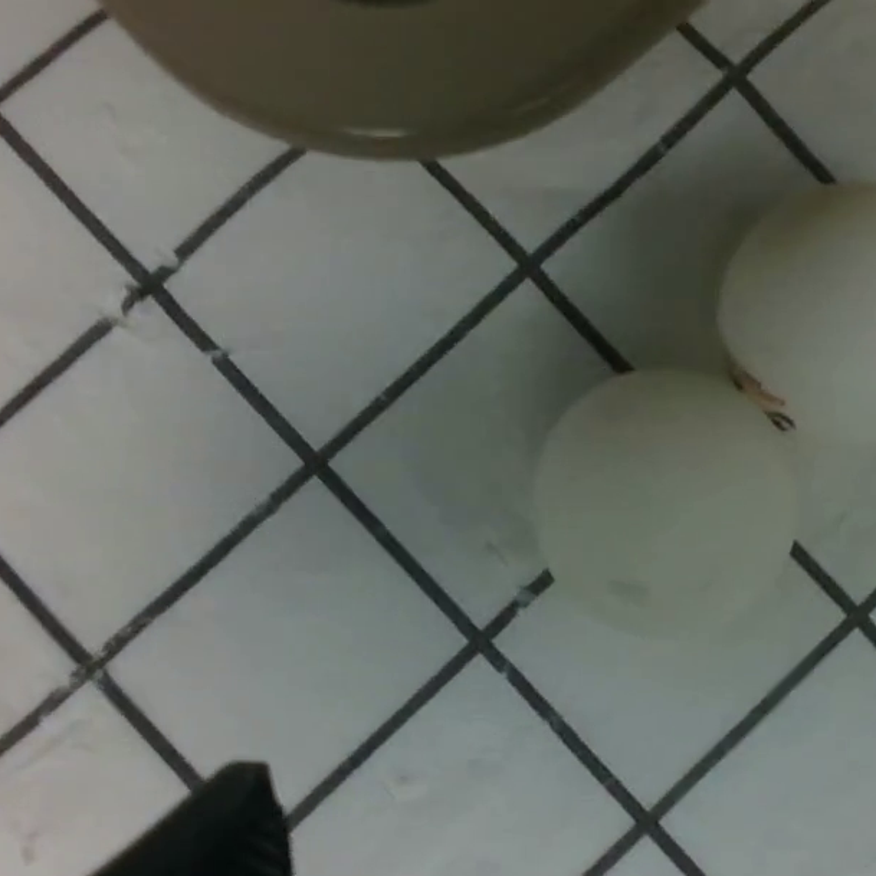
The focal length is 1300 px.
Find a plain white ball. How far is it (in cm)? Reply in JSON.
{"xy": [662, 484], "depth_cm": 17.9}
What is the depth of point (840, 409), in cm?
19.0
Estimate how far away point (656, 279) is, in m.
0.218
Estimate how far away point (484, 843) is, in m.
0.206
